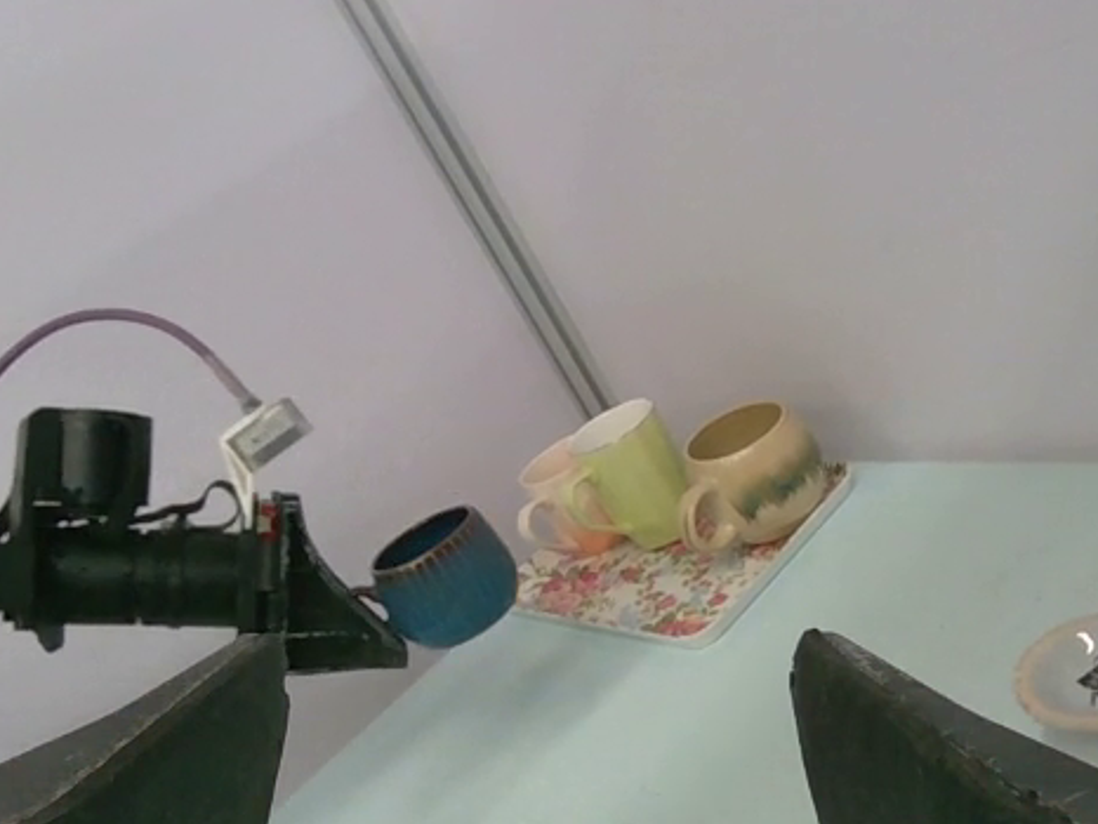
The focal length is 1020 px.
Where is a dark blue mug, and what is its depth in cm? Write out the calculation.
Location: (448, 580)
Edges: (388, 616), (504, 544)
Span in the image = √((504 - 388)² + (616 - 544)²) = 137 px
True span ≈ 8.1 cm
Depth = focal length × true span / span in the image = 1020 × 8.1 / 137 = 60.3 cm
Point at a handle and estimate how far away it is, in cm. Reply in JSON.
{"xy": [705, 490], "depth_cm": 76.8}
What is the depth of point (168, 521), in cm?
59.4
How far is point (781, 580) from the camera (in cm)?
74.0
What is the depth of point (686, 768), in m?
0.623
